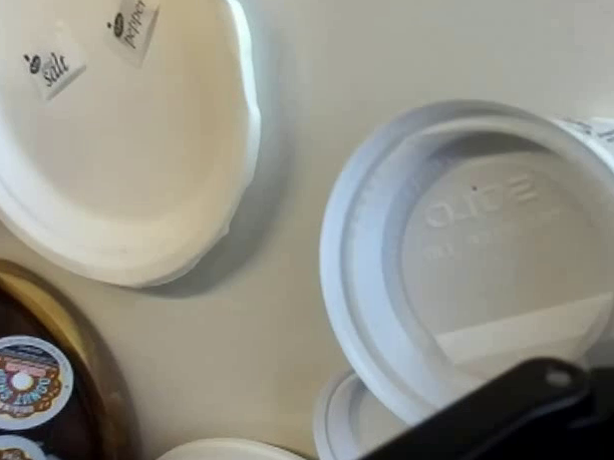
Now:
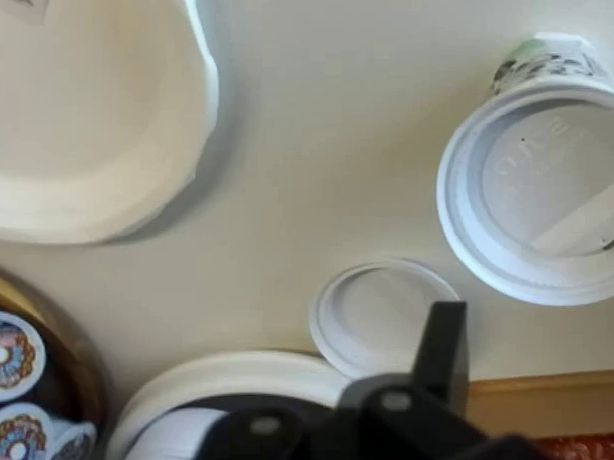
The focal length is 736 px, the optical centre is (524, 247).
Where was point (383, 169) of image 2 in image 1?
hidden
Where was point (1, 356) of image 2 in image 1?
[24, 384]
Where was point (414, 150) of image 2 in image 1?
hidden
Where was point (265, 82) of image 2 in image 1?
[314, 146]
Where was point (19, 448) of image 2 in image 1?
out of view
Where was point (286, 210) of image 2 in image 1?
[317, 290]
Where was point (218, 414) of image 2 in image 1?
out of view
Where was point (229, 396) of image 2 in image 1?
out of view
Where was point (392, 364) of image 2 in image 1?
out of view
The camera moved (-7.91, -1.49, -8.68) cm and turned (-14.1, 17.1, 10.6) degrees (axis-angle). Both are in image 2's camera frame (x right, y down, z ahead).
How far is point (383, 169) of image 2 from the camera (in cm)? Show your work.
Same point in image 1: hidden, so can't triangulate
Depth by eye ~ 39.6 cm
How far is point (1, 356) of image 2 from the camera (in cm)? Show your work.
Same point in image 1: (24, 384)
Lens distortion: small
Without the rotation = (24, 384) rotated by (14.1, -17.1, -10.6) degrees = (-331, 351)
Parallax in x = -331 - 1 = -332 px
Pixels from centre = -331 - 524 = -855 px
Depth = (focal length * move right - pixels from centre * move ahead) / parallax = (736 * (-7.91) - (-855) * (-8.68)) / (-332) = (-5821.76 - 7421.4) / (-332) = -13243.16 / (-332) = 39.9 cm
